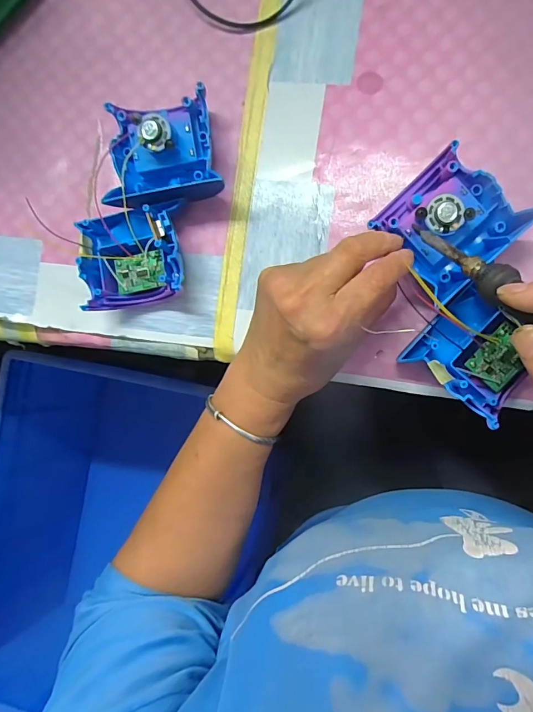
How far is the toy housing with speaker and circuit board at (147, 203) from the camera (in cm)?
33.1
